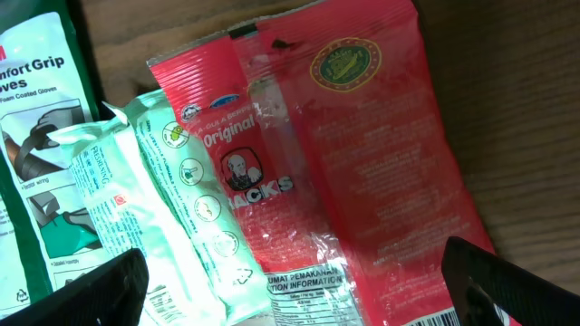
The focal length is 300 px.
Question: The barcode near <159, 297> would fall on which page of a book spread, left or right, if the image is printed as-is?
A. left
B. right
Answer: A

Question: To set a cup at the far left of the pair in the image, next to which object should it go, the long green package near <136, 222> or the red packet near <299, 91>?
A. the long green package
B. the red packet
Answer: A

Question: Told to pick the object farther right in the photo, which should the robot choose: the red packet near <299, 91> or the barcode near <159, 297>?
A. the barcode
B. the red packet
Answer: B

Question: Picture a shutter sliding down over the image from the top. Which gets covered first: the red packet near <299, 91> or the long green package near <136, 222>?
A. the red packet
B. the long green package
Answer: A

